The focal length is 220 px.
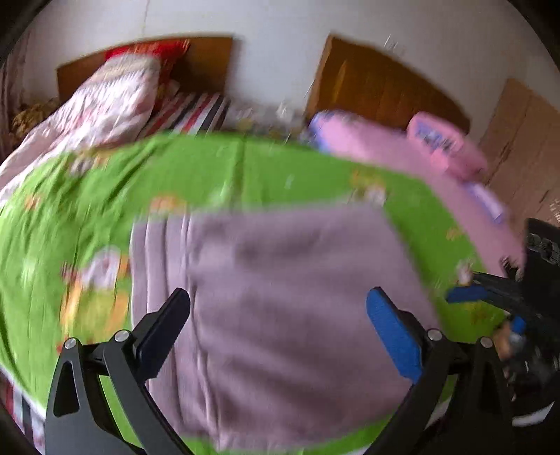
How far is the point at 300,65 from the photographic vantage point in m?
1.174

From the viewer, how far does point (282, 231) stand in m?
0.222

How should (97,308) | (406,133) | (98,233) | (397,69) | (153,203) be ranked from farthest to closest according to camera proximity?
(406,133) > (397,69) > (153,203) > (98,233) > (97,308)

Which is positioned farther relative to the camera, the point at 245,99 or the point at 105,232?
the point at 245,99

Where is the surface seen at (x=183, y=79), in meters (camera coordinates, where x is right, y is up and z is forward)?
(-0.620, 1.000, 1.094)

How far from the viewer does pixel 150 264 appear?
0.162 m

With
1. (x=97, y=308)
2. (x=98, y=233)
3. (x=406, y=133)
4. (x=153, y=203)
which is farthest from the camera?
(x=406, y=133)

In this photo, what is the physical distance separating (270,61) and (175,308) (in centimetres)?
156.5

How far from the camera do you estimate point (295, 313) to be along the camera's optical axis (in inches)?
6.72

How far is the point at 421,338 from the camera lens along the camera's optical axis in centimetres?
6.2

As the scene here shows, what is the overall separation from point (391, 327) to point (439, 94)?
2.213 meters

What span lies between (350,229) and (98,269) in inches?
12.02

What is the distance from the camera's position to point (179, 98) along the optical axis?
108.2 cm

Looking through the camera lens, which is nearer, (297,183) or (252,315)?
(252,315)

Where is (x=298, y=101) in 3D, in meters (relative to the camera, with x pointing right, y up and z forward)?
(0.159, 0.939, 1.387)

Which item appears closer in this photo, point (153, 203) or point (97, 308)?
point (97, 308)

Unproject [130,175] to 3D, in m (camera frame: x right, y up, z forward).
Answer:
(-0.250, 0.093, 0.300)

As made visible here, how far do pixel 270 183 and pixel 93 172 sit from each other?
33.6 centimetres

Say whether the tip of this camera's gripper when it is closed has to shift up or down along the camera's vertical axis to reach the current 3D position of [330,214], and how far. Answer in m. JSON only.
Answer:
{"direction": "up", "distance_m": 0.054}

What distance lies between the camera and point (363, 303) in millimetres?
188

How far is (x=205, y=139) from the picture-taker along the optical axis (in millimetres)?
429

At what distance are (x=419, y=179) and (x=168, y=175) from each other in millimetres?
700

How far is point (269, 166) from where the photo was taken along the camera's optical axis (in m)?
0.401

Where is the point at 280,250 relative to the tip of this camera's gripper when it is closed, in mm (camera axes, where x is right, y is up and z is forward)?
(4, 14, 82)

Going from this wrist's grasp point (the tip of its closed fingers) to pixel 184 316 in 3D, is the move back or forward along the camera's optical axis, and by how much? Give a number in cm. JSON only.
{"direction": "back", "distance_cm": 3.3}

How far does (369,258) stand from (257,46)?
4.905ft

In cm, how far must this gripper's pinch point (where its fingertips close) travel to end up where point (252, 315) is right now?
5.1
